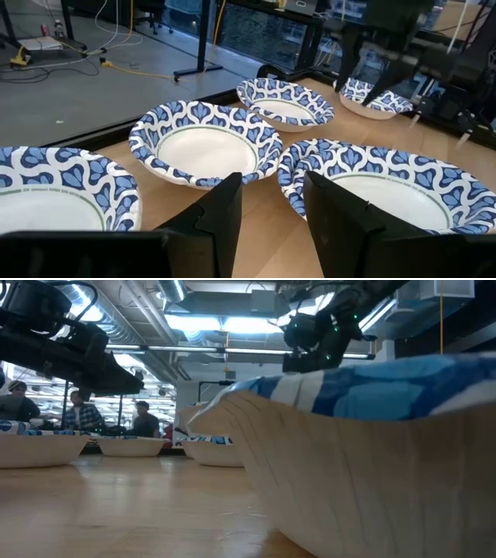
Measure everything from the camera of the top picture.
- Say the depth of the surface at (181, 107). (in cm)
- 36.2 cm.
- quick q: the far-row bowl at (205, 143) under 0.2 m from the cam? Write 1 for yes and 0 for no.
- 0
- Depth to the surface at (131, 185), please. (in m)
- 0.215 m.
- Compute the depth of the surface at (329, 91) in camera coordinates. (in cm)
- 67.2 cm.
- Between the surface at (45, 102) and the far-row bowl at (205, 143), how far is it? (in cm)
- 200.3 cm.
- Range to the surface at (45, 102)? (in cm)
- 176.7 cm.
